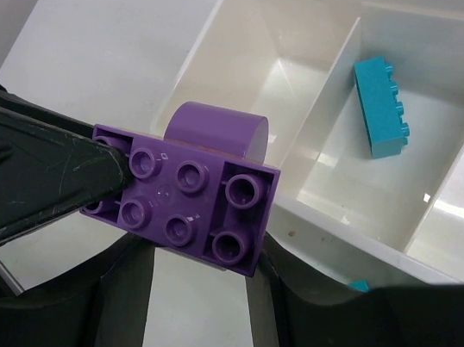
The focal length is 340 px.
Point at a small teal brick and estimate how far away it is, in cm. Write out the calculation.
Position in the image: (377, 89)
Endpoints: (371, 59), (393, 154)
Apparent span = √((393 − 371)² + (154 − 59)²) = 98 px
Actual span ≈ 6.9 cm
Depth = focal length × actual span ÷ apparent span = 340 × 6.9 ÷ 98 = 23.9 cm
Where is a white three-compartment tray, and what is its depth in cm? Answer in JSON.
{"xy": [400, 219], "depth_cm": 23.4}
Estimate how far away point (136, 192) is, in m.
0.104
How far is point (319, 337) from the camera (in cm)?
5.2
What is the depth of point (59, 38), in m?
0.484
